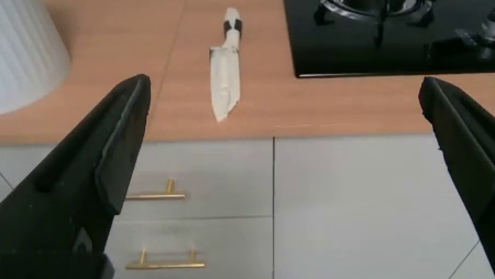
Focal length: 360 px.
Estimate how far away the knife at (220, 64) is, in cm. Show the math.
Physical size: about 4.2 cm
Opposite edges: (210, 64), (238, 65)
Size in pixels = sqrt((238 - 210)^2 + (65 - 64)^2) = 28 px
Distance = focal length * physical size / size in pixels = 360 * 4.2 / 28 = 54.0 cm
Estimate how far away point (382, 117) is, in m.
0.454
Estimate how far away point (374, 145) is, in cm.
48.8
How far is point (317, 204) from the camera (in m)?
0.628
